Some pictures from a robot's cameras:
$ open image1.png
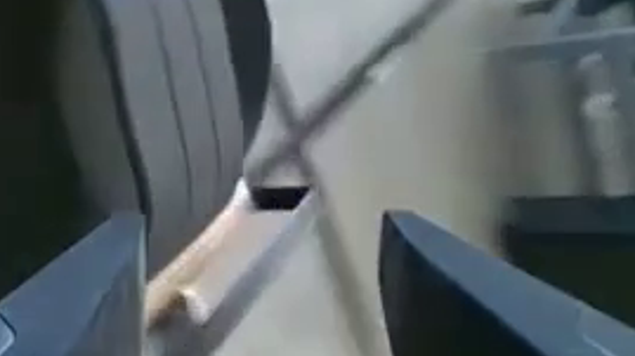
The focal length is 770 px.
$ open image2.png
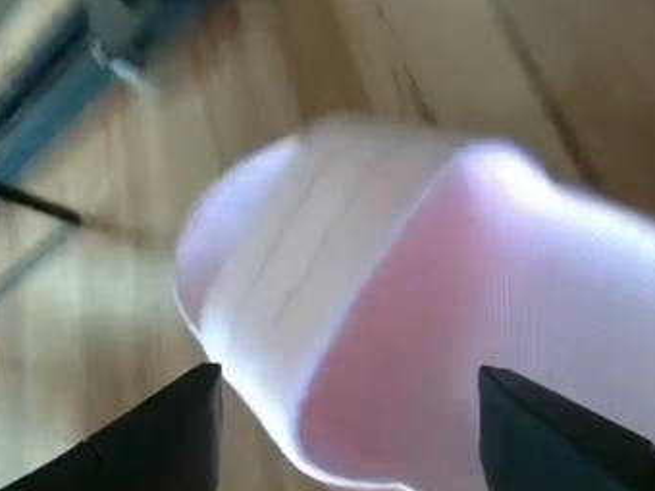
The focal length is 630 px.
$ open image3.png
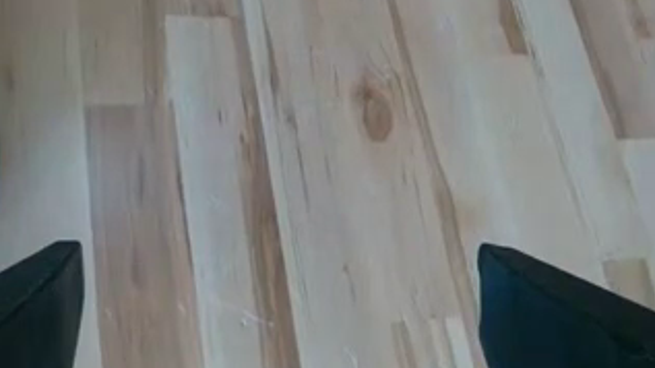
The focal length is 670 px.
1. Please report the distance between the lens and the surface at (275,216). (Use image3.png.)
32 centimeters
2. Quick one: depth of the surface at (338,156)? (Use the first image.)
241 centimeters
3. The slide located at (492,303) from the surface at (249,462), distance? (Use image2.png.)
12 centimeters
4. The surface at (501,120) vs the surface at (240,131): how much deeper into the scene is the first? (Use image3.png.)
7 centimeters
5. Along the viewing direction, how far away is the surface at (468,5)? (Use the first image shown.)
324 centimeters
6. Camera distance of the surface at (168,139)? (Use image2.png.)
34 centimeters
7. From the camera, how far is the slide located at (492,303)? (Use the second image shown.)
17 centimeters
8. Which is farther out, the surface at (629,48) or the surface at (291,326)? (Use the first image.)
the surface at (629,48)
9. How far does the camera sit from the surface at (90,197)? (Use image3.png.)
29 centimeters
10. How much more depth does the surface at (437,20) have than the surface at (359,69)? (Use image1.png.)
46 centimeters
